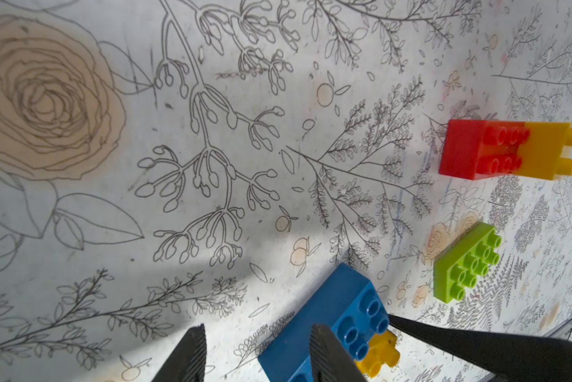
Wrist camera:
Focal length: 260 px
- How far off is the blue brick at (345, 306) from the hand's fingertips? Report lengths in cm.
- roughly 5 centimeters
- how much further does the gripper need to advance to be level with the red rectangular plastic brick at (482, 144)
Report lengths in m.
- roughly 0.08 meters
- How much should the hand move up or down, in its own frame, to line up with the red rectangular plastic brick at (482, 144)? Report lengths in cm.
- up 5 centimeters
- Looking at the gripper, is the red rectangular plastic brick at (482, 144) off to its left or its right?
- right
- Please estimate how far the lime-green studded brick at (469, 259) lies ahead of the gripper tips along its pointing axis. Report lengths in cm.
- roughly 8 centimeters
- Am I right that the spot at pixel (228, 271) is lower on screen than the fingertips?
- no
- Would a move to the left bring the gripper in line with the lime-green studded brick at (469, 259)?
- no
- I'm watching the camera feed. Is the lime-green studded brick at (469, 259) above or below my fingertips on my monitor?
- above
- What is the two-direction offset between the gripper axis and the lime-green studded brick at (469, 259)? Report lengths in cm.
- right 15 centimeters, down 4 centimeters
